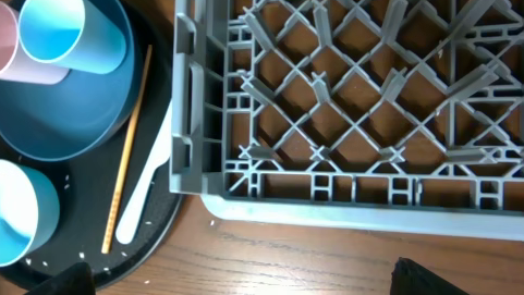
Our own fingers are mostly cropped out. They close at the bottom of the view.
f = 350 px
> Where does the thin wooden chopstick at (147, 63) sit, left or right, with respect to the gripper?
left
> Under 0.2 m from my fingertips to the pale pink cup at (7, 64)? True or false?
false
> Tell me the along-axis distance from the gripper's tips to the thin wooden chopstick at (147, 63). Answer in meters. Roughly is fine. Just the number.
0.32
